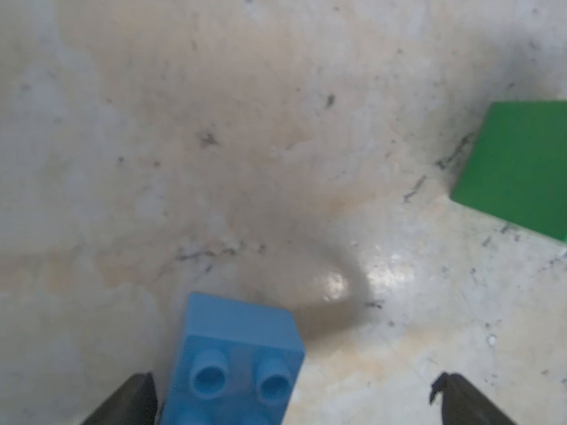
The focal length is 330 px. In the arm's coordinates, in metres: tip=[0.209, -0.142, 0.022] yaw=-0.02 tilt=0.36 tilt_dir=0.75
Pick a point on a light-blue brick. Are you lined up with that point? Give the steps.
Light-blue brick: at (232, 396)
Where the gripper would land: (287, 384)
Error right in the picture ~ -0.015 m
Error up in the picture ~ 0.006 m (measured parallel to the ground, though from here the point appears below the landing spot)
Picture right, in the arm's axes = (cos(yaw), sin(yaw)) = (cos(-0.02), sin(-0.02)) = (1.000, -0.020)
Picture up, in the arm's axes = (-sin(yaw), cos(yaw)) = (0.020, 1.000)
Move = error right * picture right + error up * picture up = -0.015 * (1.000, -0.020) + 0.006 * (0.020, 1.000) = (-0.015, 0.006) m
Target = tip + move = (0.209, -0.142) + (-0.015, 0.006) = (0.194, -0.136) m
Distance to move = sqrt((-0.015)**2 + 0.006**2) = 0.016 m
Lined up (within 0.02 m)? 0.016 < 0.02, so yes
